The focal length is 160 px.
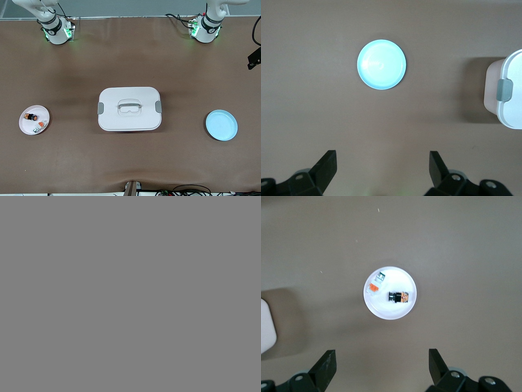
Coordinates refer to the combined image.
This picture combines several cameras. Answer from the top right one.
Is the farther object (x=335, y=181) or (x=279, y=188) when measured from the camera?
(x=335, y=181)

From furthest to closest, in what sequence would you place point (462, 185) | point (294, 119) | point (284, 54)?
1. point (294, 119)
2. point (284, 54)
3. point (462, 185)

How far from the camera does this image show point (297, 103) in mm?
652

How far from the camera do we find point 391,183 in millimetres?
692

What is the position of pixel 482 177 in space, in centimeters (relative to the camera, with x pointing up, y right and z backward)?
(-33.2, 38.6, -67.0)

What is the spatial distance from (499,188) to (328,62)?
64.6 cm

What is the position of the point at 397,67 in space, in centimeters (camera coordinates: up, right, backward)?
(12.4, 1.8, -60.3)

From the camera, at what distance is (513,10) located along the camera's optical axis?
1.853 feet

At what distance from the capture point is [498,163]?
2.156 feet

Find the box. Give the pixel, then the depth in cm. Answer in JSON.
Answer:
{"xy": [509, 98], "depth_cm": 46.1}

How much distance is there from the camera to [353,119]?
2.143ft

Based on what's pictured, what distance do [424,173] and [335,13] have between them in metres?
0.741

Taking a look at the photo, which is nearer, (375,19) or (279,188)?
(279,188)

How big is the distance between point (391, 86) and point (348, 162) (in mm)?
379

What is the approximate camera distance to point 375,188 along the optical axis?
699 mm

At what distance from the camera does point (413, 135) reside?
65.3cm

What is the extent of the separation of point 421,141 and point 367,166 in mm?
259

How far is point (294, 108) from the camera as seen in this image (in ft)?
2.152
